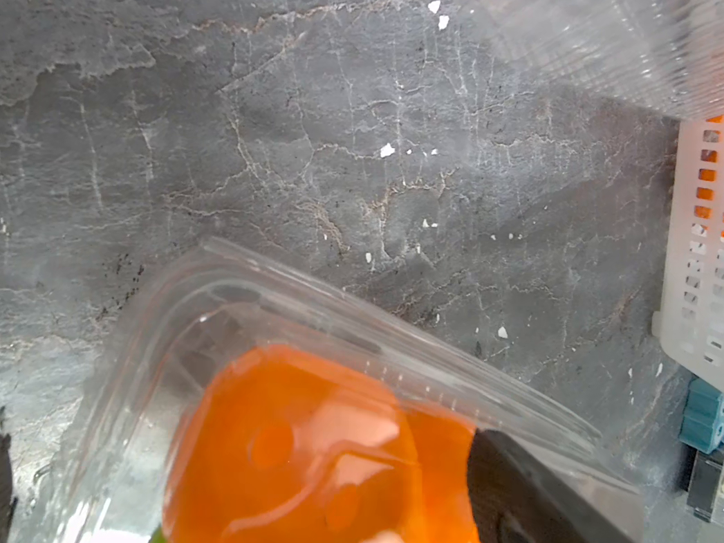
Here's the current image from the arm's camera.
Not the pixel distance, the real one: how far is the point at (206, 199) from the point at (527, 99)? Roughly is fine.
approximately 16 cm
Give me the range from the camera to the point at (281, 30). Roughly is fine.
approximately 13 cm
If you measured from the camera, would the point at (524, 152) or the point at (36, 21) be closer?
the point at (36, 21)
